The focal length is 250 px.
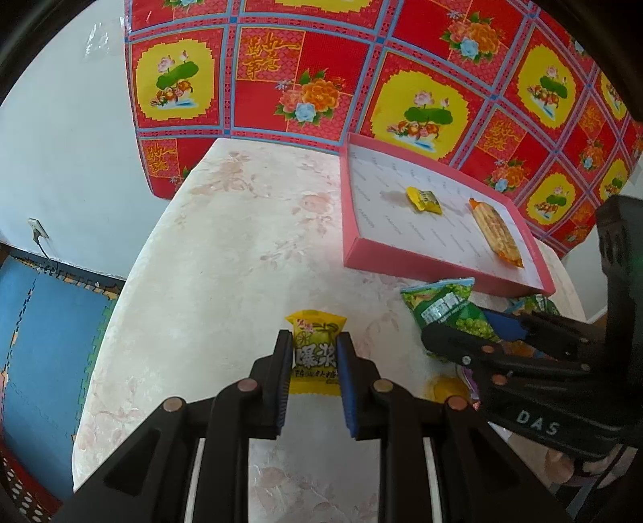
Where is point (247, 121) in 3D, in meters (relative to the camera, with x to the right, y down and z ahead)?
(-0.075, -0.179, 0.242)

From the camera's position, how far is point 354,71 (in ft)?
0.61

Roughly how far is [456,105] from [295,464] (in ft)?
1.16

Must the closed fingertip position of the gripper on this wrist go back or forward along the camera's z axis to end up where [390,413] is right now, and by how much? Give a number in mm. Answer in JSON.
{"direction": "back", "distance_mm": 67}

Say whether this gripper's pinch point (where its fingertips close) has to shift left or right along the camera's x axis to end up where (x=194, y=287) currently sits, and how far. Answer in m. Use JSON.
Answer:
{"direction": "left", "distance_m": 0.074}

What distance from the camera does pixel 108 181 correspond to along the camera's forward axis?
12.13 inches

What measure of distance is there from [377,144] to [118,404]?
335mm

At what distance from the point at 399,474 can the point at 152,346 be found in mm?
136

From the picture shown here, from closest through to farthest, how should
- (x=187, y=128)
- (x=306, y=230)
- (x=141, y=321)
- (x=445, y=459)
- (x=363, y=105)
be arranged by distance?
(x=445, y=459) → (x=141, y=321) → (x=306, y=230) → (x=363, y=105) → (x=187, y=128)

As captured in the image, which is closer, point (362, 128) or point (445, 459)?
point (445, 459)

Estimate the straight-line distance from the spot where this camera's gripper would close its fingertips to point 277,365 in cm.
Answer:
4.2

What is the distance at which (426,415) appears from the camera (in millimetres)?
65

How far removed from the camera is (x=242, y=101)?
0.718 feet

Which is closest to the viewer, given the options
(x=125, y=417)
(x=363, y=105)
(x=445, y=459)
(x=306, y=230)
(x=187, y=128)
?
(x=445, y=459)

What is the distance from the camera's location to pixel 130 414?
91 millimetres

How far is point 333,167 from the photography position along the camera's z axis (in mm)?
253

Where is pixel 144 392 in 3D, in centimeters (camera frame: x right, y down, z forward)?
(-9.1, 6.5, 10.0)

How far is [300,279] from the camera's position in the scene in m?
0.17

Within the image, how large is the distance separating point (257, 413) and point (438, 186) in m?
0.33

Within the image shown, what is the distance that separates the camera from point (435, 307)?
0.15 meters

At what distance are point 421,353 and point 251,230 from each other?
0.15 meters

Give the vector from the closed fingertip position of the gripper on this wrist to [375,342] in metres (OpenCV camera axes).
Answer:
(0.042, 0.009, 0.020)

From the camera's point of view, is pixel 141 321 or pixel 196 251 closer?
pixel 141 321

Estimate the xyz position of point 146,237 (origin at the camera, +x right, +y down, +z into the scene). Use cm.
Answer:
(-34.9, -7.7, 43.2)

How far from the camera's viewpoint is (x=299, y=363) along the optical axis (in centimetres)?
11.5

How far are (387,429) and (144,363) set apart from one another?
0.13m

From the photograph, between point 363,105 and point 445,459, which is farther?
point 363,105
